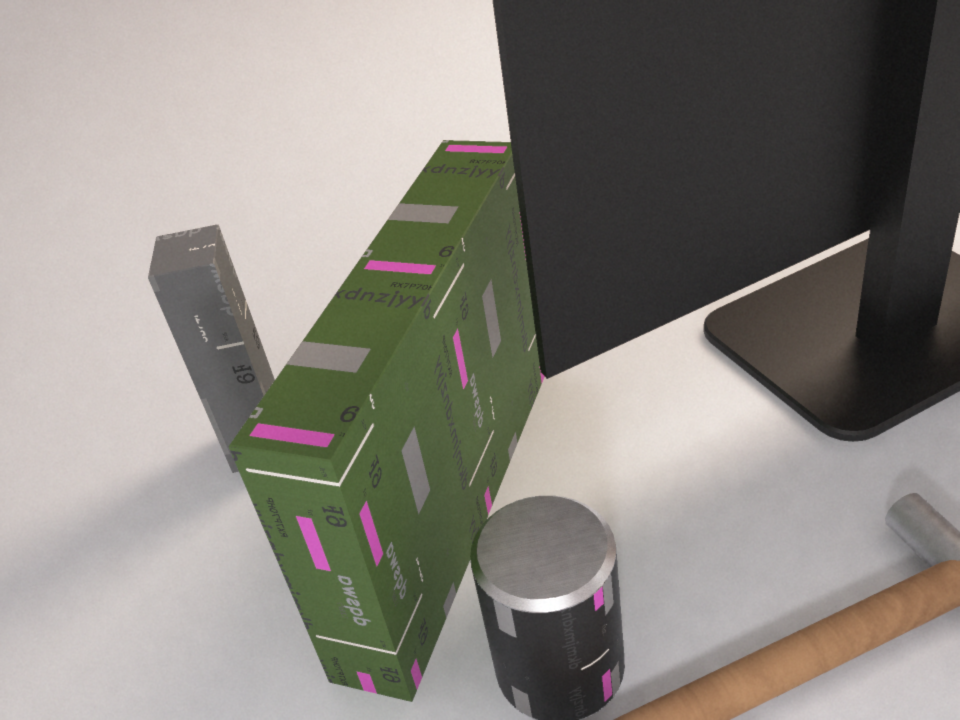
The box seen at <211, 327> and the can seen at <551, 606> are 31 centimeters apart.
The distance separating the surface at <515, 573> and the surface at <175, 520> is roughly 32 centimeters.
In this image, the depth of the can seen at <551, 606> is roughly 47 centimeters.
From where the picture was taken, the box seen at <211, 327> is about 64 centimeters away.
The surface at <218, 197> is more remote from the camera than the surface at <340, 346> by 56 centimeters.
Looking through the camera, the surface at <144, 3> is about 160 centimeters away.
